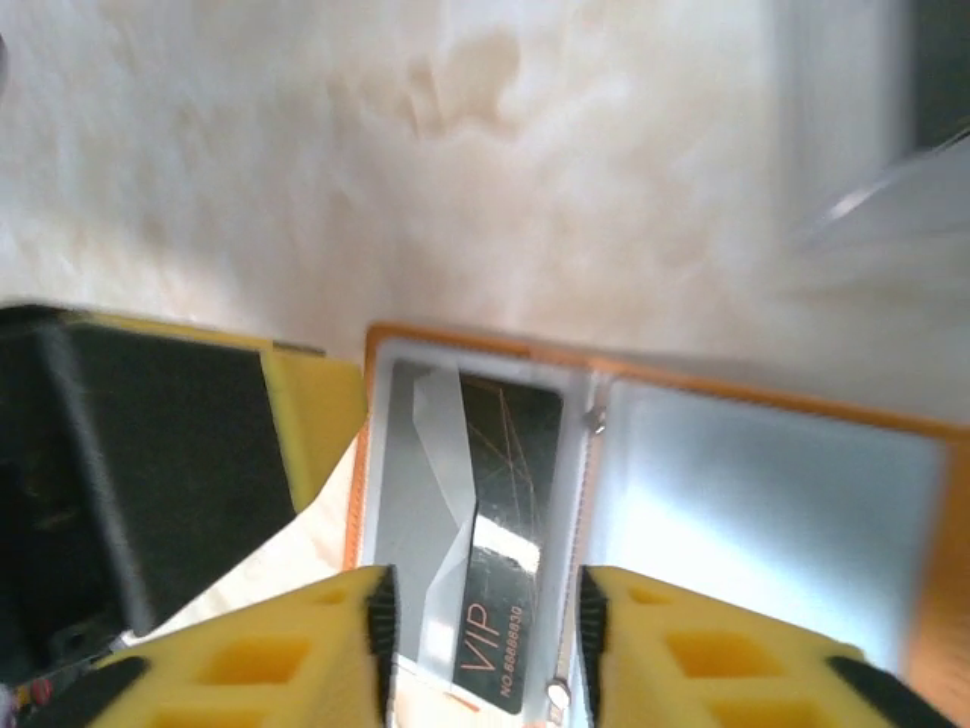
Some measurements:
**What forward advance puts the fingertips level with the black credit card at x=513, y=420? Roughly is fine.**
about 6 cm

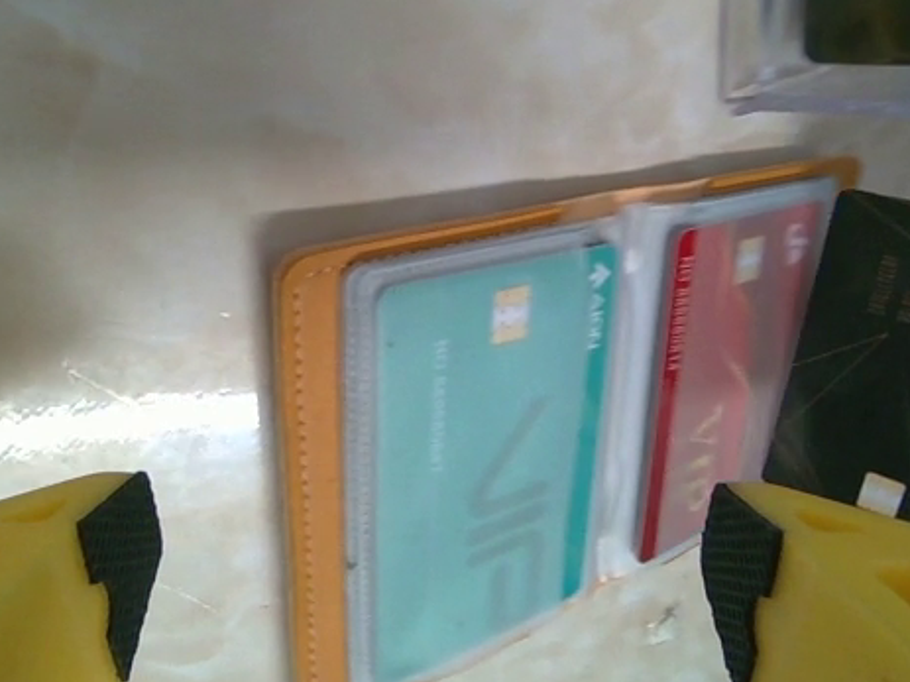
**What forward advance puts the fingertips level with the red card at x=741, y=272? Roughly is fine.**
about 9 cm

